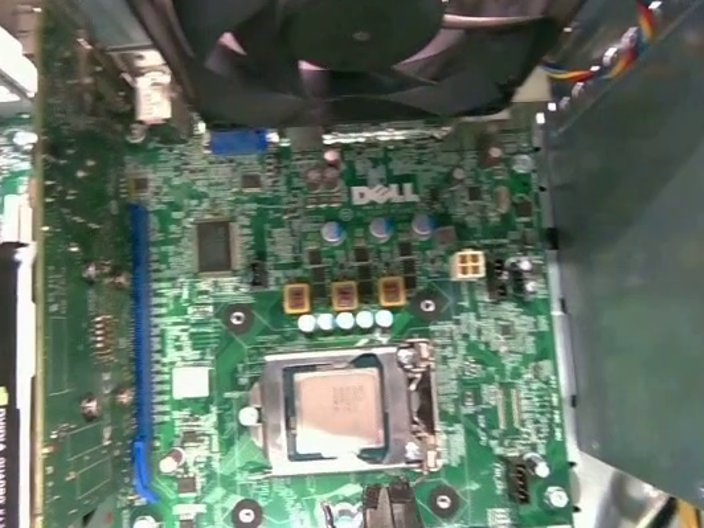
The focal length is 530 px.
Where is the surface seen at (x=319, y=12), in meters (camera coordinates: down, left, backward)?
(-0.052, 0.007, -0.109)

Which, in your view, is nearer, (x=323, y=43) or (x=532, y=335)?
(x=323, y=43)

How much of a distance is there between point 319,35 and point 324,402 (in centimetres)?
13.0

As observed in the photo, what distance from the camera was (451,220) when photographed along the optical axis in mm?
213

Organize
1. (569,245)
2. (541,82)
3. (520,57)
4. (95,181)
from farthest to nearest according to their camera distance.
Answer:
(569,245)
(541,82)
(95,181)
(520,57)

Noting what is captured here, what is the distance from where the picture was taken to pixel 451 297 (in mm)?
209

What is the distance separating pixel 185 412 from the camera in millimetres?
198

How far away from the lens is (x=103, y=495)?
0.16 meters

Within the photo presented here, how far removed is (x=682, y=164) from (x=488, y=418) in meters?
0.11

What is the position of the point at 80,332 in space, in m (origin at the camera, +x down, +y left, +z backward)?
(0.020, 0.079, -0.150)

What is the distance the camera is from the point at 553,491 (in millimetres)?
199

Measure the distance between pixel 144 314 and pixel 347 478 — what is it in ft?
0.33

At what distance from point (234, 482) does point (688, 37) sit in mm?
203

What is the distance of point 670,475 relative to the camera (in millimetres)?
154

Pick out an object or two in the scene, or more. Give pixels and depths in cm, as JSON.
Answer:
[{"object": "cpu", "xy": [339, 412], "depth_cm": 19.6}, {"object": "green motherboard", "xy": [314, 220], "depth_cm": 21.0}, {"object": "black fan", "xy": [356, 19], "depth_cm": 11.2}, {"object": "big grey box", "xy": [659, 283], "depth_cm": 15.5}]

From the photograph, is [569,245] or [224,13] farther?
[569,245]

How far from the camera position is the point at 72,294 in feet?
0.48

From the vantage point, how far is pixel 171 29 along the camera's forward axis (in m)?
0.12
